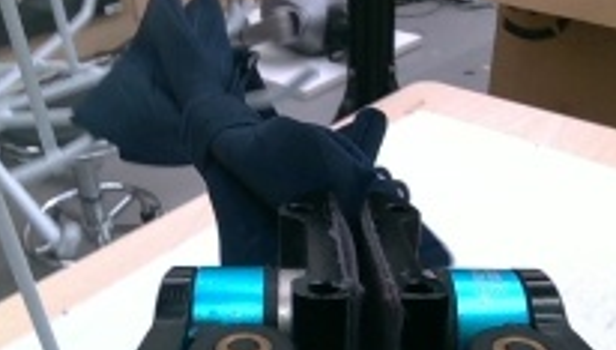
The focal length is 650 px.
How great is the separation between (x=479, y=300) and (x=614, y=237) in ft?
1.411

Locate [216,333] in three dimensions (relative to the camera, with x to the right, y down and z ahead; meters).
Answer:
(-0.010, 0.018, 0.072)

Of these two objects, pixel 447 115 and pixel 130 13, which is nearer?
pixel 447 115

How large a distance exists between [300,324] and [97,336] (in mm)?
348

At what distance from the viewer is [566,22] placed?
5.614ft

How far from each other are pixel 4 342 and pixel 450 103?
502mm

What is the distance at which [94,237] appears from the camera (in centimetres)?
143.5

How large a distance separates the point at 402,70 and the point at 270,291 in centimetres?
253.5

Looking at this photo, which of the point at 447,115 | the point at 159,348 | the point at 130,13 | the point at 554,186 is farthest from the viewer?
the point at 130,13

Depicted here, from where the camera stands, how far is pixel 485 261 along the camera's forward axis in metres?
0.446

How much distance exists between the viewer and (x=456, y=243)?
46.5cm

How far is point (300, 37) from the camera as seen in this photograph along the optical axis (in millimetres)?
2424

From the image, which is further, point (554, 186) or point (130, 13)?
point (130, 13)

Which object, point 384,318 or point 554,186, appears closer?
point 384,318

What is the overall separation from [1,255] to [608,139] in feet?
4.680

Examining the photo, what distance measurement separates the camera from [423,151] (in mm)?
587

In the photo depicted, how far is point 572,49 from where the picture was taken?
68.03 inches

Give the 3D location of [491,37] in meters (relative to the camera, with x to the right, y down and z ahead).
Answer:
(0.780, -0.582, 2.840)

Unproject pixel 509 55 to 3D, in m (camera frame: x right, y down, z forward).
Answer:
(0.564, -0.333, 1.870)

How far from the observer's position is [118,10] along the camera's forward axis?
2.747 m

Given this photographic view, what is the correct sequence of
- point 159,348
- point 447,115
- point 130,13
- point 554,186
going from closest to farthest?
1. point 159,348
2. point 554,186
3. point 447,115
4. point 130,13

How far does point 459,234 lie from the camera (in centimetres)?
47.5

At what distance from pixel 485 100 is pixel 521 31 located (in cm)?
119.6
